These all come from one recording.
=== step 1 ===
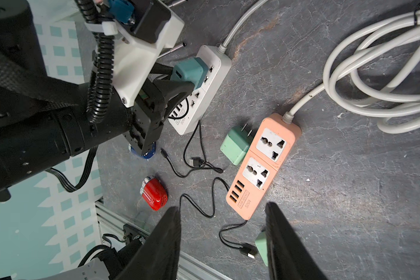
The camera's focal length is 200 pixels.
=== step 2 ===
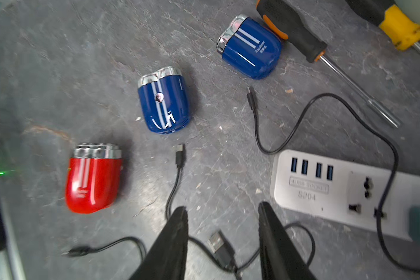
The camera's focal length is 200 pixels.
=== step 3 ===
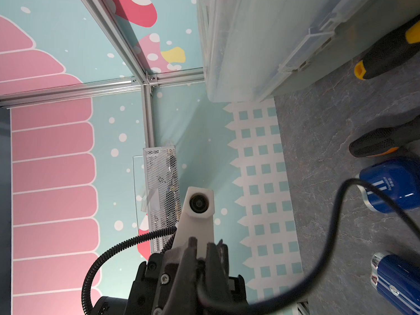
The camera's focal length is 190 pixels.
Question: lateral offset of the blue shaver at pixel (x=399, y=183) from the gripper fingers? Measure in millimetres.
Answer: 224 millimeters right

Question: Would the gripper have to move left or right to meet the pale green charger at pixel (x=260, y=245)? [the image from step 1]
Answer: right

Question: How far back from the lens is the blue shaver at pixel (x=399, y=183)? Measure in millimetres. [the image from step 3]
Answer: 210 millimeters

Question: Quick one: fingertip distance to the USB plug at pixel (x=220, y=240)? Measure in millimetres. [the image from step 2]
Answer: 132 millimeters

